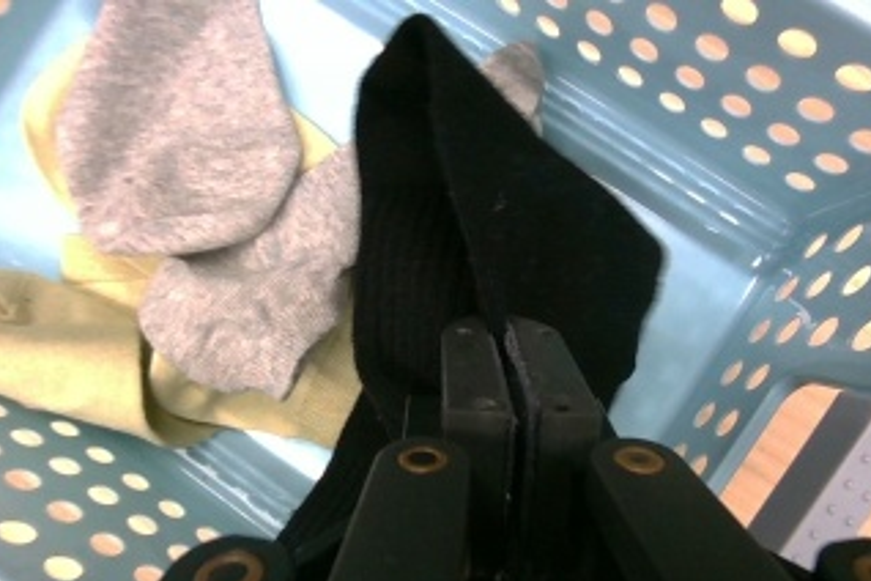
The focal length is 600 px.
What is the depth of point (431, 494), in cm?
6.5
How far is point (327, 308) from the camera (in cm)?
17.7
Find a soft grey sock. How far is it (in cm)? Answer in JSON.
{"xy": [179, 146], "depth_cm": 19.1}
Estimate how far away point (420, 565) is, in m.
0.054
